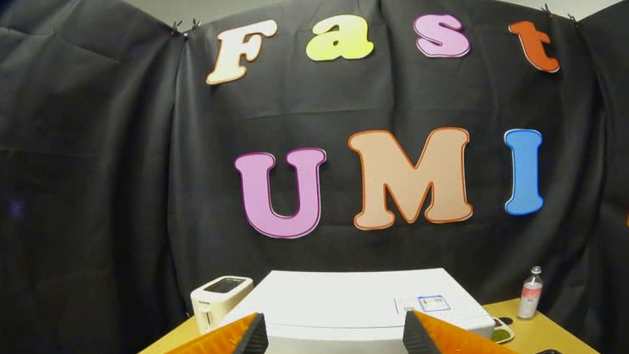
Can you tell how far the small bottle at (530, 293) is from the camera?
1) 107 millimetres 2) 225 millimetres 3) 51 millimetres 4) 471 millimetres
4) 471 millimetres
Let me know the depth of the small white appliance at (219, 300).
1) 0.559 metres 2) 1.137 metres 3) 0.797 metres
1) 0.559 metres
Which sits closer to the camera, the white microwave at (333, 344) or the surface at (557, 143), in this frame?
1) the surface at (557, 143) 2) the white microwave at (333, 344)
2) the white microwave at (333, 344)
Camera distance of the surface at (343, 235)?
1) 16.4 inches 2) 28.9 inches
2) 28.9 inches
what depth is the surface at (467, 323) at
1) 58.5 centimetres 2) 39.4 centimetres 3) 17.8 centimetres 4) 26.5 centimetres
4) 26.5 centimetres
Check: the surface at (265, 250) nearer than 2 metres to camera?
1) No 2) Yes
2) Yes
